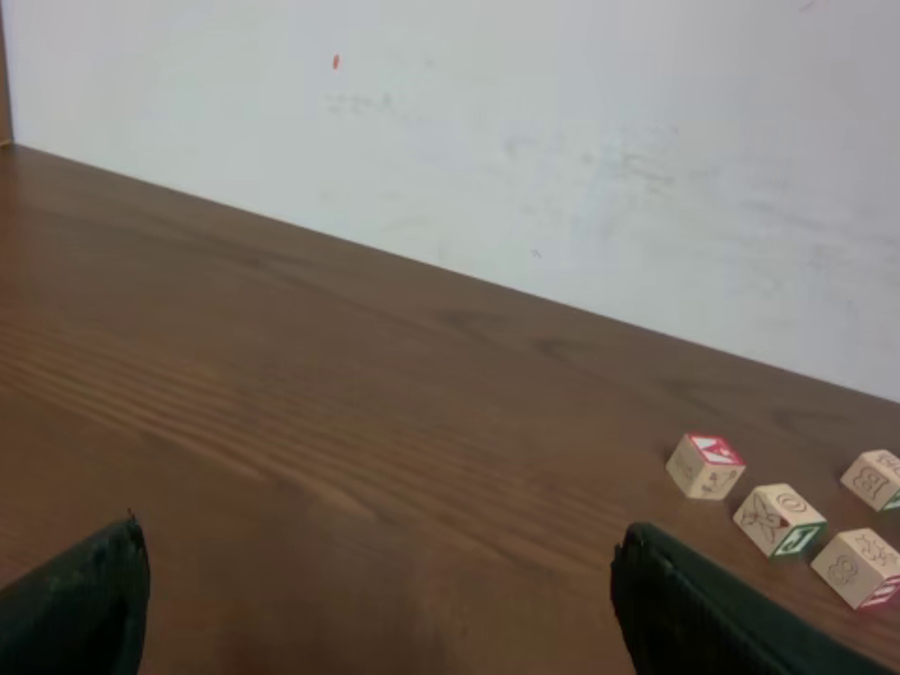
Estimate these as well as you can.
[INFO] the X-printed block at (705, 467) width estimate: 0.042 meters
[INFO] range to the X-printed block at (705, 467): 0.383 meters
